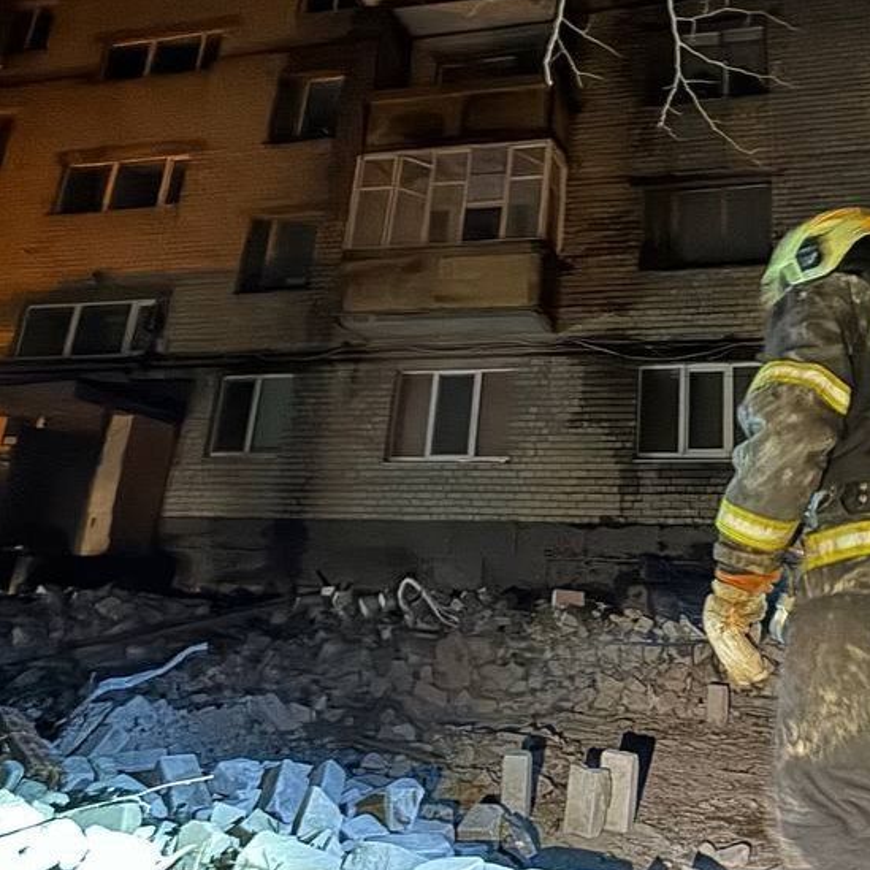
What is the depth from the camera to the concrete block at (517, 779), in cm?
457.4
